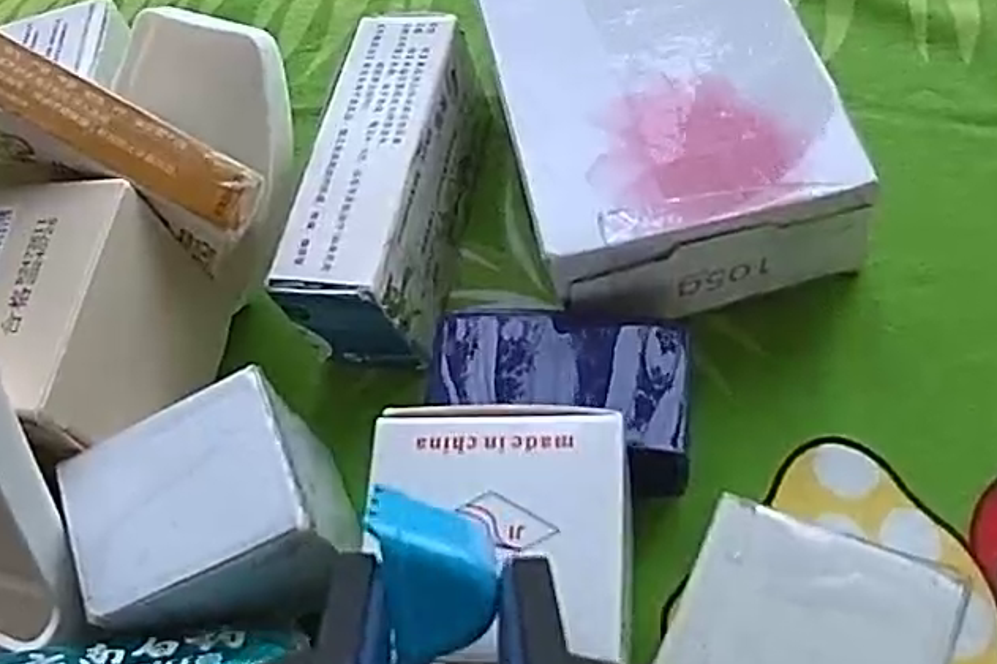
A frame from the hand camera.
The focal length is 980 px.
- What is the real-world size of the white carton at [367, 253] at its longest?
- Around 7.8 cm, longest side.
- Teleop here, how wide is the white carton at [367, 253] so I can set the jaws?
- 3.4 cm wide.
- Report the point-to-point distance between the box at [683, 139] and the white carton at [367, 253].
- Around 6.4 cm, point to point.
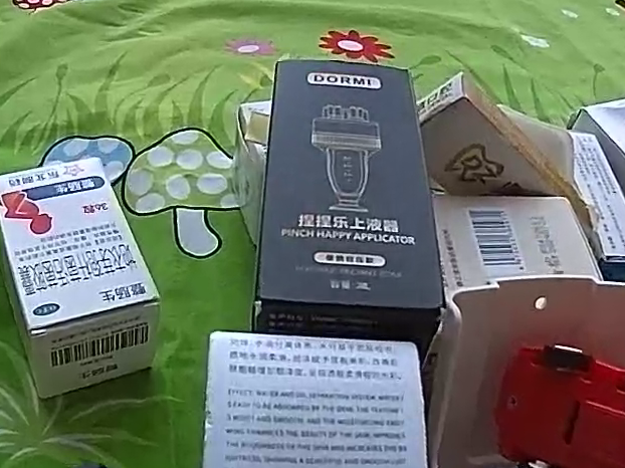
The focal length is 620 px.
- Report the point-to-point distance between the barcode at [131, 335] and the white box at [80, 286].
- Around 2.2 cm, point to point.
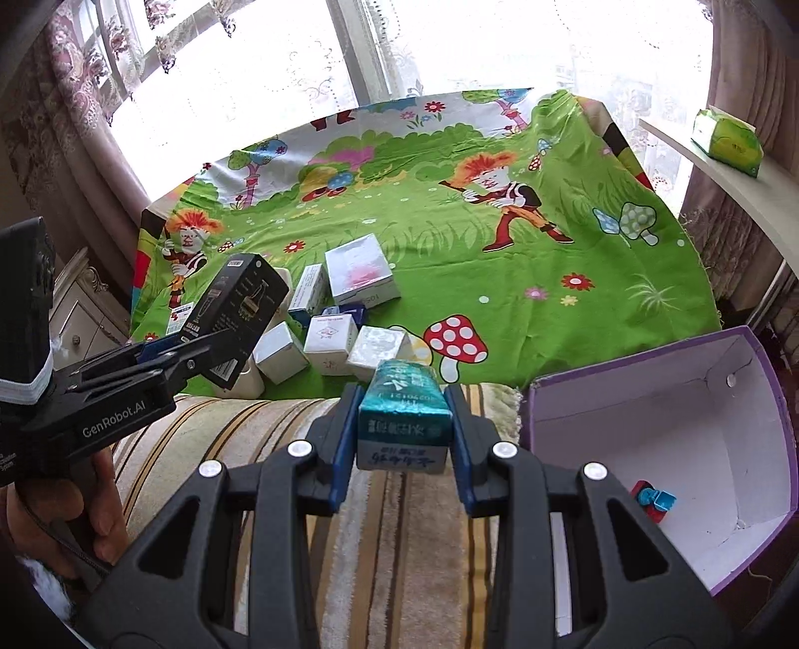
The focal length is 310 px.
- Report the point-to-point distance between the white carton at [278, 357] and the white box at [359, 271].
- Around 12.4 cm, point to point.
